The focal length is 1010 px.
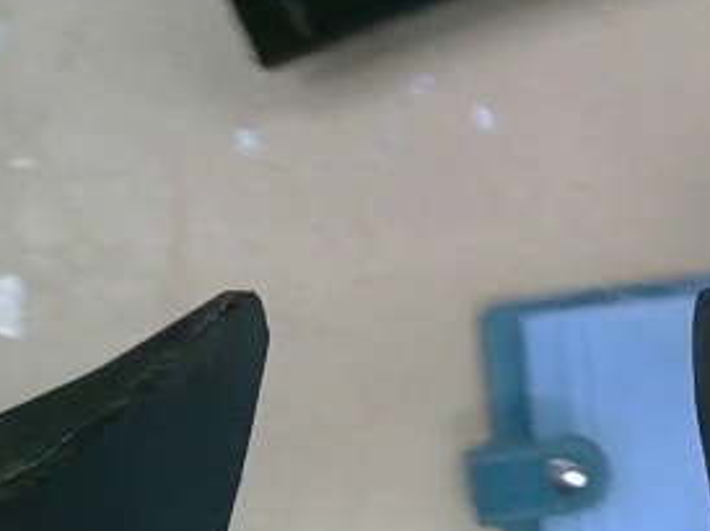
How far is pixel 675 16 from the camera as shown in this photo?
30.1 centimetres

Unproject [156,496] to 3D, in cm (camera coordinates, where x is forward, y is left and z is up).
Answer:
(11.2, 2.0, -2.3)

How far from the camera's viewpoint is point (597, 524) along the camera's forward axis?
298 millimetres

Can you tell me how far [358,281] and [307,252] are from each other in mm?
18

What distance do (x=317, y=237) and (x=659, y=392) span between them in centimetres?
11.2

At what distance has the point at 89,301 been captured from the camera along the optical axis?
0.313 metres

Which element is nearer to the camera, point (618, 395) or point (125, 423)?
point (125, 423)

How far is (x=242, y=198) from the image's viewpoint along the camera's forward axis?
1.015 feet

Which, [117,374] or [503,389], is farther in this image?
[503,389]

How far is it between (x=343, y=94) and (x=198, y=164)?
47mm

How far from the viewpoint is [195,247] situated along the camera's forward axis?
310mm

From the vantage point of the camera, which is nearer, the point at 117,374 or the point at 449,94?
the point at 117,374

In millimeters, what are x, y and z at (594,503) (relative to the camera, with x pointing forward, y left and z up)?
(281, -66, -66)

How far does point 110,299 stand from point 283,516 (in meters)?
0.081

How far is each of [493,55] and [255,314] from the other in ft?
0.584

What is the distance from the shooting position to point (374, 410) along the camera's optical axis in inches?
12.20

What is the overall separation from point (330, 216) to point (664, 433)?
11.8cm

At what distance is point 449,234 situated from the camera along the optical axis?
30.7 cm

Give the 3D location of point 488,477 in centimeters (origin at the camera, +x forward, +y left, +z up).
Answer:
(29.0, -3.8, -5.9)

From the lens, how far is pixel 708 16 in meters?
0.300

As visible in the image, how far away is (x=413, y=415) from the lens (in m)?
0.309
